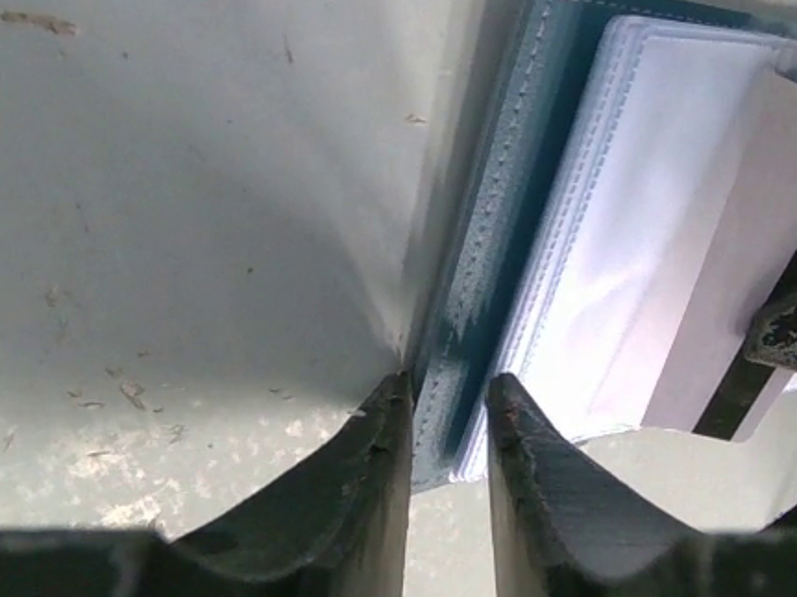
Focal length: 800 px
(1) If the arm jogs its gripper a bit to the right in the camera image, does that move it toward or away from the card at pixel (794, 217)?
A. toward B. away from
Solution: A.
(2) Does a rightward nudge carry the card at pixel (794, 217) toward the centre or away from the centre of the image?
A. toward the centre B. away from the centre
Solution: B.
